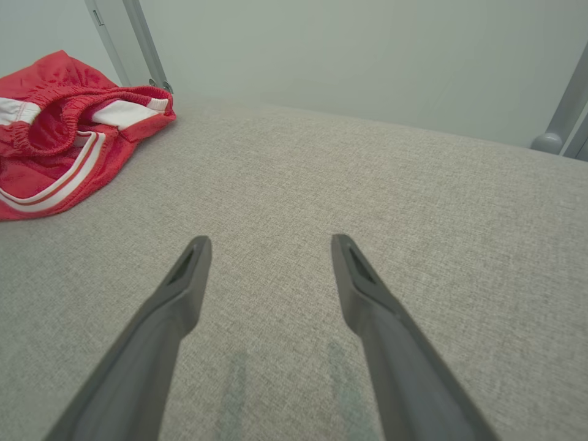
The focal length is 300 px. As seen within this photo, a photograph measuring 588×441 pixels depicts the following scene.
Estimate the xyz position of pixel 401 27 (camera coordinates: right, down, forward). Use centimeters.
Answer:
(18.3, -33.0, 52.9)

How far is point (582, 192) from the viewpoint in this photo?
0.233 meters

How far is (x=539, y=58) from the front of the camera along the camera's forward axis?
1.540ft

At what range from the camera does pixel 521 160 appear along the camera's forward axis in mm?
276

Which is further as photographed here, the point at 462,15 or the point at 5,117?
the point at 462,15

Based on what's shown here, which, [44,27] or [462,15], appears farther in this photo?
[44,27]

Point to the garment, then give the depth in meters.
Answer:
(46, 141), 0.268 meters

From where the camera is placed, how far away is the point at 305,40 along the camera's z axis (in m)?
0.624

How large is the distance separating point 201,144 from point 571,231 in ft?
1.020

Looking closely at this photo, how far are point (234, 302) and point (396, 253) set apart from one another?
10.3cm

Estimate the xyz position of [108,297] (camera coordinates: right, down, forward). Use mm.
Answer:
(-123, 52, 187)

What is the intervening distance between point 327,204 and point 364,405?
0.133 metres

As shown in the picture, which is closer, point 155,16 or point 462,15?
point 462,15

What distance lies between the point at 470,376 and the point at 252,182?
193 mm

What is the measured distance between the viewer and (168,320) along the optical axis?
72 millimetres

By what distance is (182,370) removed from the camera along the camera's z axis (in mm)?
151

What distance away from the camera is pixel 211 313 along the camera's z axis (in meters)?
0.172

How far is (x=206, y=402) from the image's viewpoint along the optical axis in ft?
0.459
